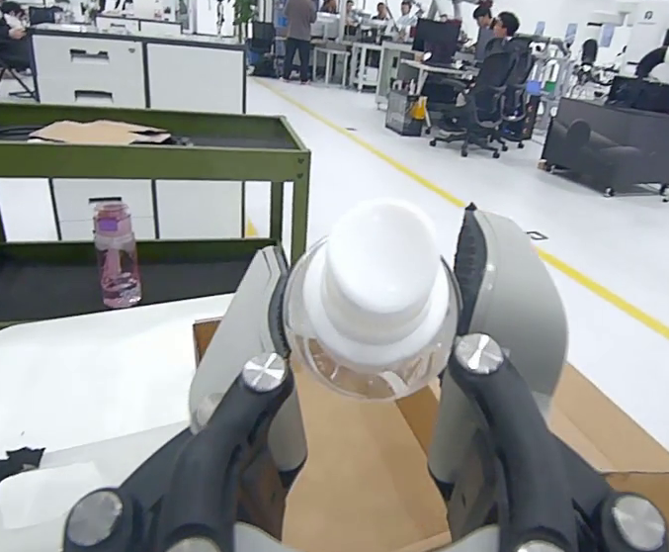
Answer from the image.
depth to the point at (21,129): 97.6 centimeters
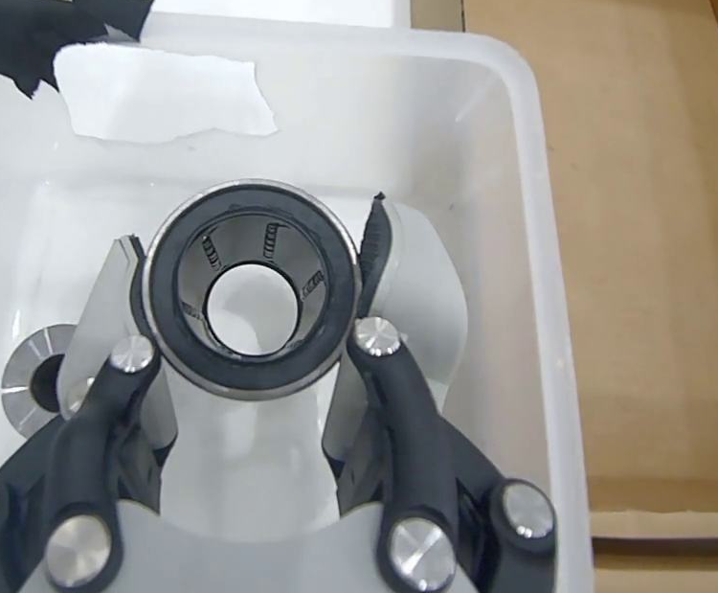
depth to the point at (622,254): 24.9 centimeters
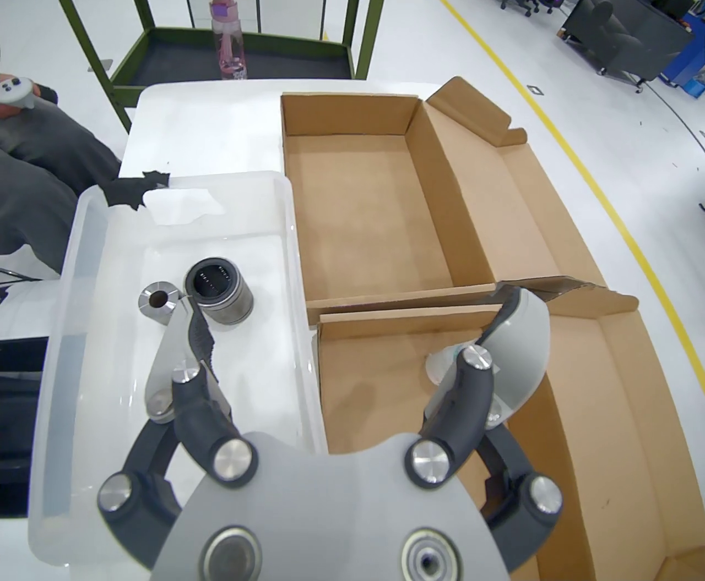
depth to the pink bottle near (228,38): 65.2 centimeters
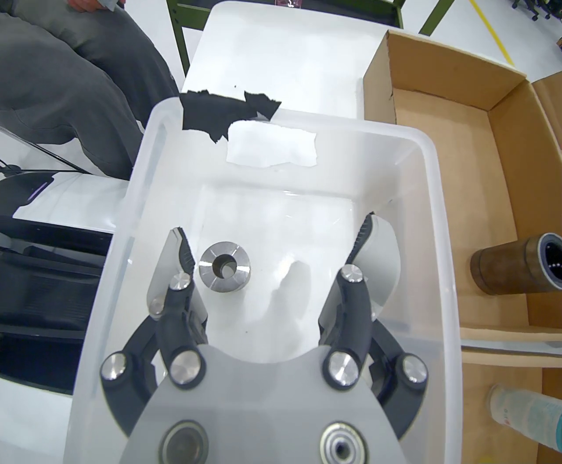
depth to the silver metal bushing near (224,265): 16.9 centimeters
